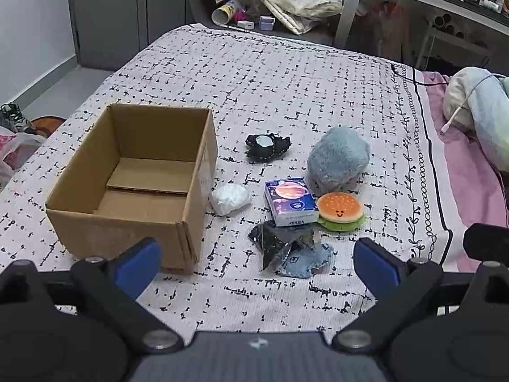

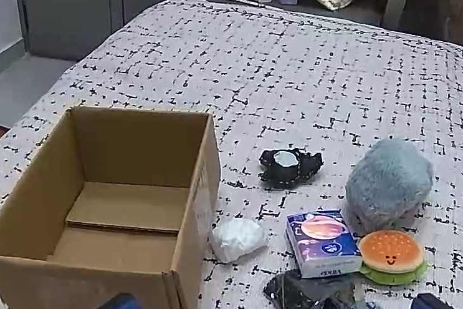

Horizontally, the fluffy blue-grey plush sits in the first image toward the right.
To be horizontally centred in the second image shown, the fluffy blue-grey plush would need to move left.
